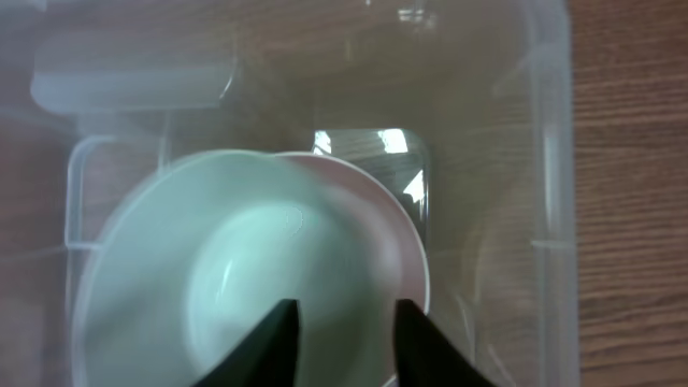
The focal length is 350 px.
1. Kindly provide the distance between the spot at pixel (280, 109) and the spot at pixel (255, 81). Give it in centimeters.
That's roughly 2.6cm.
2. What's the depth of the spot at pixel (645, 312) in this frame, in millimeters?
Looks like 189mm.
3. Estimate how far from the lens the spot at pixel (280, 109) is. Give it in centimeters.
Close to 22.8cm.
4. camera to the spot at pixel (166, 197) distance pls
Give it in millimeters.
Somewhere near 142mm.
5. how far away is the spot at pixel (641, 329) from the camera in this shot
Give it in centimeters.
It's 18.9cm away.
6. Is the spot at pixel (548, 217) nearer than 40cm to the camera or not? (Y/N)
Y
